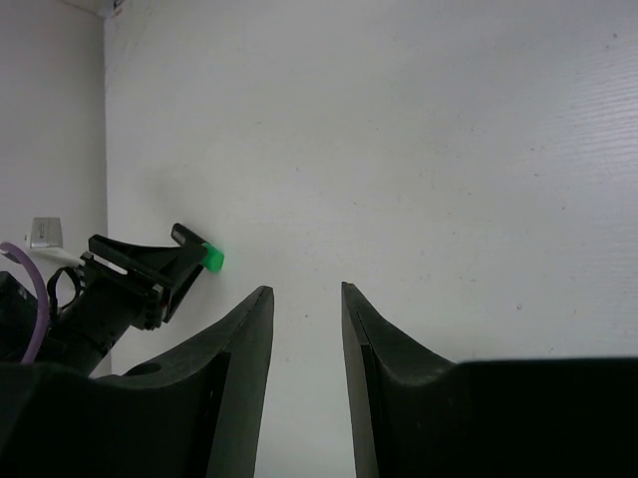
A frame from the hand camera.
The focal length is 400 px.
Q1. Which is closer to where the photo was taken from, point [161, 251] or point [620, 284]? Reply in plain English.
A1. Point [620, 284] sits closer.

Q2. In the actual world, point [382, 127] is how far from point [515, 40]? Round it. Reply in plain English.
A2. roughly 0.11 m

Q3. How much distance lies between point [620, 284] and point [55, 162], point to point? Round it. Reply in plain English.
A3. Looks like 0.79 m.

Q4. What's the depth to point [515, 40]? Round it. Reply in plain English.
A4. The depth is 0.27 m.

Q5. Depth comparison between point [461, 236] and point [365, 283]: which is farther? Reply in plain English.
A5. Point [365, 283] lies farther out.

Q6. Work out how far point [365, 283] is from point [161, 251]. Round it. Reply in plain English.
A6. Approximately 0.23 m.

